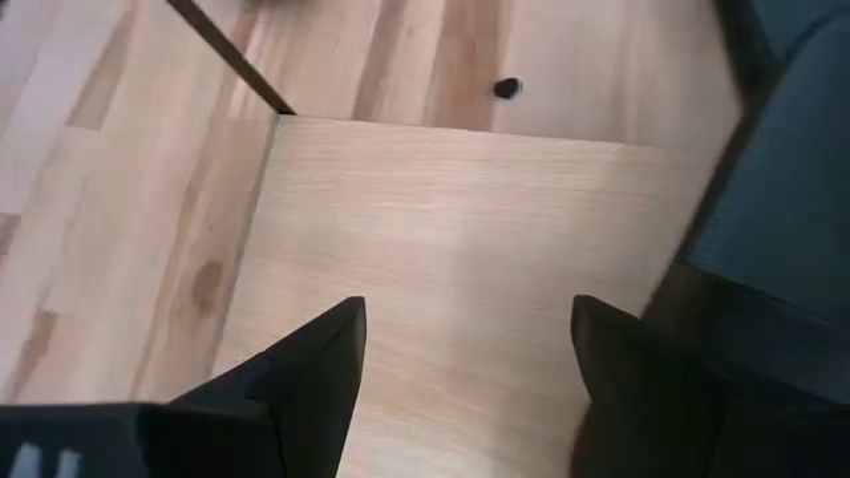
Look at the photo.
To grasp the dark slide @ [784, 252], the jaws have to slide right.
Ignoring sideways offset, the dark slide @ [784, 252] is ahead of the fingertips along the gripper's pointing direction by 35 mm.
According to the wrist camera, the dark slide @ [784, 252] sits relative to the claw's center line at 2 mm up.
